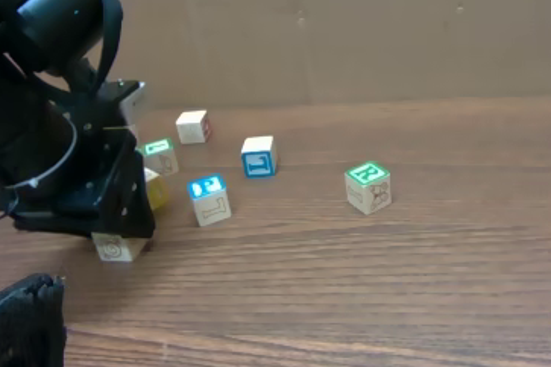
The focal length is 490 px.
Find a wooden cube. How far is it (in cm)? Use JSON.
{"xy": [193, 123], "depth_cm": 57.2}
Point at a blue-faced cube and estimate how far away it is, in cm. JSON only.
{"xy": [260, 156], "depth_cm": 48.8}
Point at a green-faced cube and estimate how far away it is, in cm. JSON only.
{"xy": [368, 178], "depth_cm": 41.6}
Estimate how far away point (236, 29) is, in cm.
63.1
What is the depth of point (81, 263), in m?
0.410
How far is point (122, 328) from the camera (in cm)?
34.0
